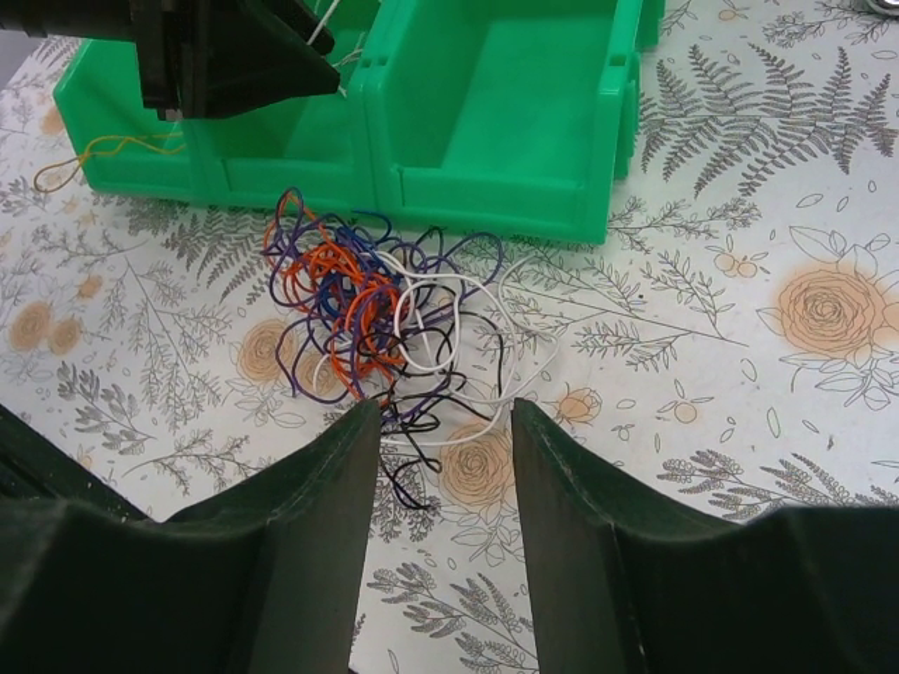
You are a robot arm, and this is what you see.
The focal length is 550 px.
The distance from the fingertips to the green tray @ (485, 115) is 24.5 cm.
